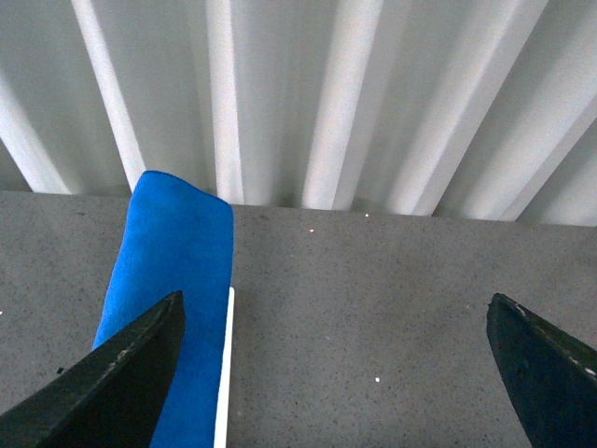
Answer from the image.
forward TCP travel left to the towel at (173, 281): 7.2 inches
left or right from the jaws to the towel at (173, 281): left
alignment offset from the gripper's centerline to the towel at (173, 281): 4.7 inches left; 5.3 inches down
